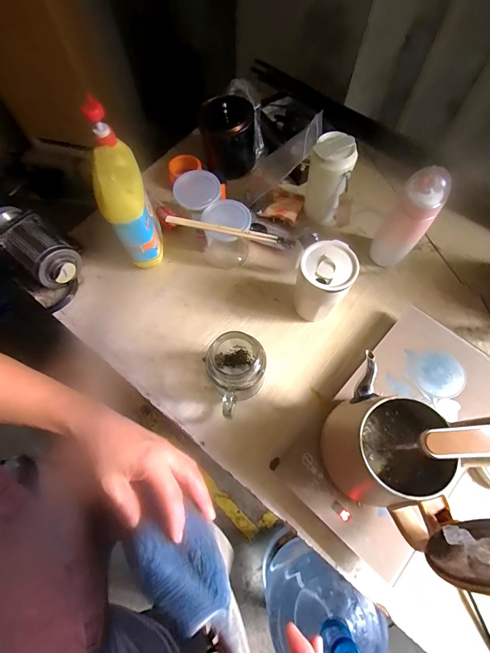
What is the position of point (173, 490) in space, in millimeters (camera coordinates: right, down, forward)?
(-70, 163, 313)

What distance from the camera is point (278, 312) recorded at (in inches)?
23.86

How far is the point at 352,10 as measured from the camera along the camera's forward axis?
64.0cm

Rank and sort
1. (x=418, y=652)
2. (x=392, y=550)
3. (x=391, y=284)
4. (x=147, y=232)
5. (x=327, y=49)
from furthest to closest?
1. (x=418, y=652)
2. (x=327, y=49)
3. (x=391, y=284)
4. (x=147, y=232)
5. (x=392, y=550)

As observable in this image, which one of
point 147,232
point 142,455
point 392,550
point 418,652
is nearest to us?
point 142,455

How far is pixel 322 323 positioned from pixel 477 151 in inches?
28.84

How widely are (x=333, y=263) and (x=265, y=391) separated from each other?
0.239 metres

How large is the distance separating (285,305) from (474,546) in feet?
1.421

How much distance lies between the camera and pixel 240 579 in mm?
1016

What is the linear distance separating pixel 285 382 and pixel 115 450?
0.311 meters

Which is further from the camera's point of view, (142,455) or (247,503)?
(247,503)

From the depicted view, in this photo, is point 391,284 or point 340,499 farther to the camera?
point 391,284

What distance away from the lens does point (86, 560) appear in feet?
1.114

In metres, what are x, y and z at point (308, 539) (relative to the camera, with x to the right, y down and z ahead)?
(0.092, 0.310, 0.460)

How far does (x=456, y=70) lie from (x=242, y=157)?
0.598 metres

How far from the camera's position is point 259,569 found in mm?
1016

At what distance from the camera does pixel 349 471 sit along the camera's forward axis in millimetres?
422

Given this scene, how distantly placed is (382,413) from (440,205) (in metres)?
0.328

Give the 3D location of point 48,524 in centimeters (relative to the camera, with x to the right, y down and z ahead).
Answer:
(-19.2, 19.4, 30.9)

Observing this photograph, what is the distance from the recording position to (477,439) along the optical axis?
0.919 feet

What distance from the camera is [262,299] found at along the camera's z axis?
2.041 ft

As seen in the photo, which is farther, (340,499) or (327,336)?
(327,336)

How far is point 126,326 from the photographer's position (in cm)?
60.1
